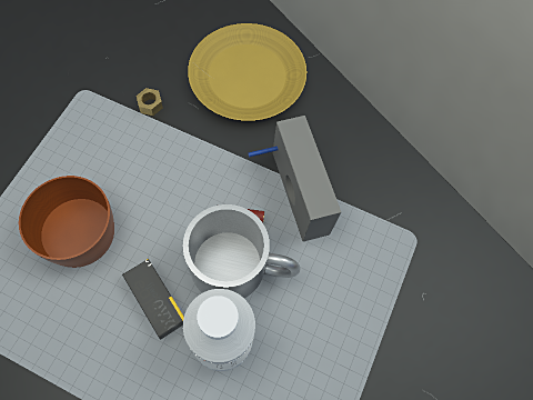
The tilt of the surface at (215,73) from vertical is 90 deg.
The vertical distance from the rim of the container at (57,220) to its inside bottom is 42 mm.
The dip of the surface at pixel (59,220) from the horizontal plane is 0 deg.
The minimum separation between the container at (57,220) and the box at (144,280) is 30 mm.
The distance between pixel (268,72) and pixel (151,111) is 144 mm.
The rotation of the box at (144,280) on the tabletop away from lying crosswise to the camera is 55 deg.
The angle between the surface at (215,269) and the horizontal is 0 deg.
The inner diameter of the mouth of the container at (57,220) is 81 mm.
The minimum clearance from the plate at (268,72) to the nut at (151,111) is 36 mm.
